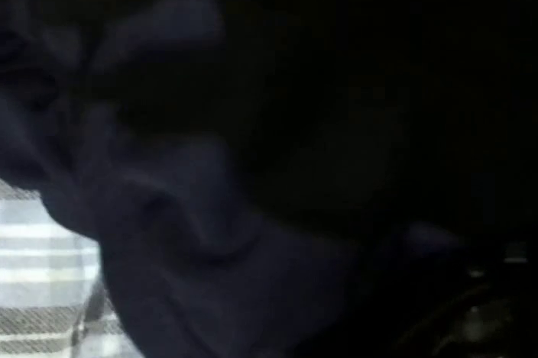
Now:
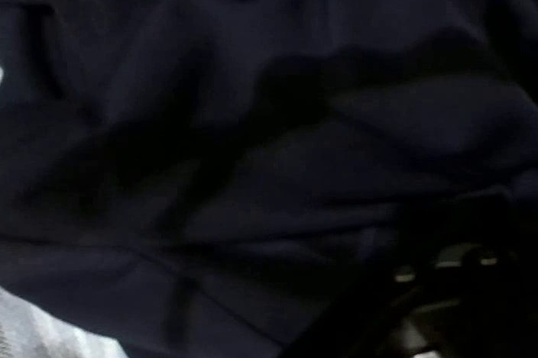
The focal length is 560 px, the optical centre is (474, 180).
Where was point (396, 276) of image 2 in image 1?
on the gripper
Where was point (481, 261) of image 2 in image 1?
on the gripper
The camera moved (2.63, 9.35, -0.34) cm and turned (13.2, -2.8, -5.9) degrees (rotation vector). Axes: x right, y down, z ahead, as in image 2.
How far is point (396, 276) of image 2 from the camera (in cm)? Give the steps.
Same point in image 1: it moves with the camera, so can't triangulate
Estimated depth ≈ 11.7 cm
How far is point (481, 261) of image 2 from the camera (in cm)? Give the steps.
Same point in image 1: it moves with the camera, so can't triangulate
Estimated depth ≈ 12.5 cm
